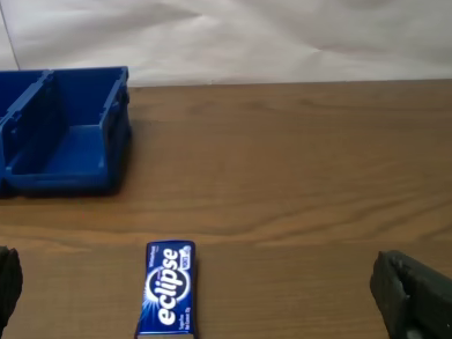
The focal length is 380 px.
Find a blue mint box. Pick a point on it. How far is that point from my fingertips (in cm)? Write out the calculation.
Where the fingertips would meet: at (201, 250), depth ≈ 9.9 cm
Blue mint box: at (168, 311), depth ≈ 24.5 cm
Forward = object depth − fingertip depth = 24.5 − 9.9 = 14.6 cm
Right of the fingertips ≈ -2.1 cm
Down from the fingertips ≈ 8.5 cm
Total distance = √(forward² + right² + down²) = √(14.6² + (-2.1)² + 8.5²) = 17.0 cm
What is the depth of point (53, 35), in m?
0.563
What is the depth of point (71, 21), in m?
0.553
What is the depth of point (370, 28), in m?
0.561
